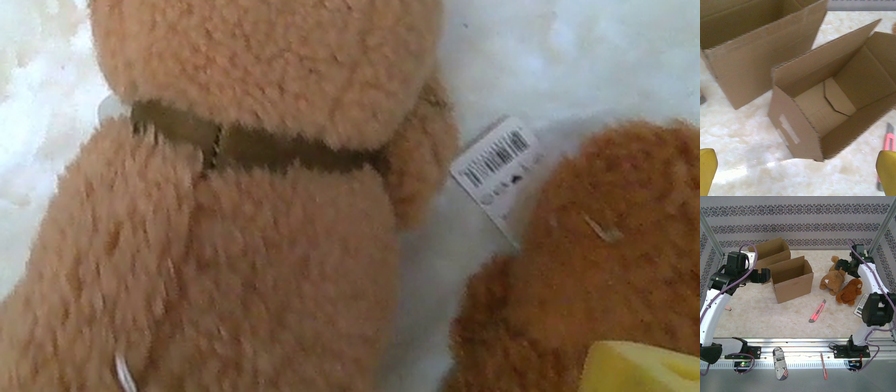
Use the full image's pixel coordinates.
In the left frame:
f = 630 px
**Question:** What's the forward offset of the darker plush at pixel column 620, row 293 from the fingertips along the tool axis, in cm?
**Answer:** 5.7 centimetres more.

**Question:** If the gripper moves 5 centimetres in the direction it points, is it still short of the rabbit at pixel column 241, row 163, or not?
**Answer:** Yes.

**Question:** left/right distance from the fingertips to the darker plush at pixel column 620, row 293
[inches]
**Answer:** Maybe 3.5 inches to the right.

